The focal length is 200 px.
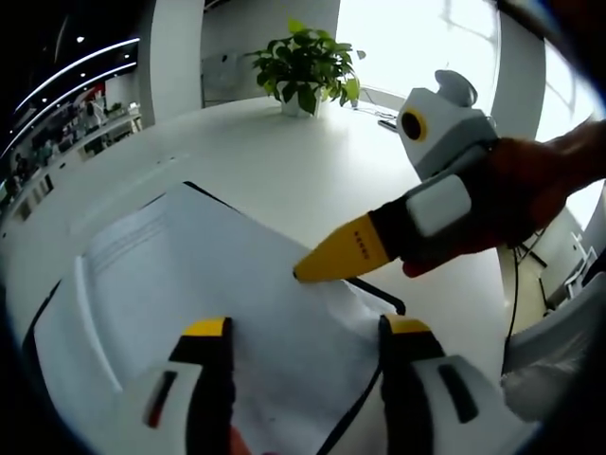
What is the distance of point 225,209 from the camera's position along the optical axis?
0.686 ft

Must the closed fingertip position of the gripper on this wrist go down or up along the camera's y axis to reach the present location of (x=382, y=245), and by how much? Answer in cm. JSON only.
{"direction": "up", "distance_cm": 5.0}

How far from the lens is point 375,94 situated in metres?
1.678

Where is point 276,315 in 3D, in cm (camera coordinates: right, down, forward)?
(-1.9, 5.8, 12.3)

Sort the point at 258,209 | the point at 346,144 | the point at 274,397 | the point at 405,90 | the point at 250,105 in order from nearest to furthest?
the point at 274,397 < the point at 258,209 < the point at 346,144 < the point at 250,105 < the point at 405,90

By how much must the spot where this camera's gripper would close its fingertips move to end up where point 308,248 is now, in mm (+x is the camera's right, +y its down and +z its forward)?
(-1, -39, 65)

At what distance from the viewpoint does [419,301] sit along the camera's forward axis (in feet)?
0.489

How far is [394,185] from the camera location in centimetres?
29.8

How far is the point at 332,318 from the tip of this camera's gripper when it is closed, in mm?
14

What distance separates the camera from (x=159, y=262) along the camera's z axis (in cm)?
14.4

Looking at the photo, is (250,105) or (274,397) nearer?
(274,397)

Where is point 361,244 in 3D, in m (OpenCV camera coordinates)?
(0.028, 0.008, 0.098)

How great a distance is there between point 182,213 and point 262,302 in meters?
0.148

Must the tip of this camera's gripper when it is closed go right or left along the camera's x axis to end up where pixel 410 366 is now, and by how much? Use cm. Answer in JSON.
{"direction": "right", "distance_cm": 3.4}

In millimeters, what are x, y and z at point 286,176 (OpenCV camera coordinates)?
(-28, -74, 283)

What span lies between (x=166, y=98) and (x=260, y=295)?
9.136ft

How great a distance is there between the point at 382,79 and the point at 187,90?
7.823ft

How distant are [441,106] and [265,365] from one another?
204 millimetres

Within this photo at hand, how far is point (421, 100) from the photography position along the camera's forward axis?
4.23 inches

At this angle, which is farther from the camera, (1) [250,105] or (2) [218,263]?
(1) [250,105]

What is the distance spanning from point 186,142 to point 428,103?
0.493 metres

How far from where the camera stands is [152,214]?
192 mm

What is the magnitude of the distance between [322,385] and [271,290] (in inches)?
2.96

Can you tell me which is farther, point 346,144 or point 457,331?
point 346,144

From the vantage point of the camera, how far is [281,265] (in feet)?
0.508

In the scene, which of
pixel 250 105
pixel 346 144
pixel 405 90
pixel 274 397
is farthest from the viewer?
pixel 405 90

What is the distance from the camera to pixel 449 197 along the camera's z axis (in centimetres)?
7.6
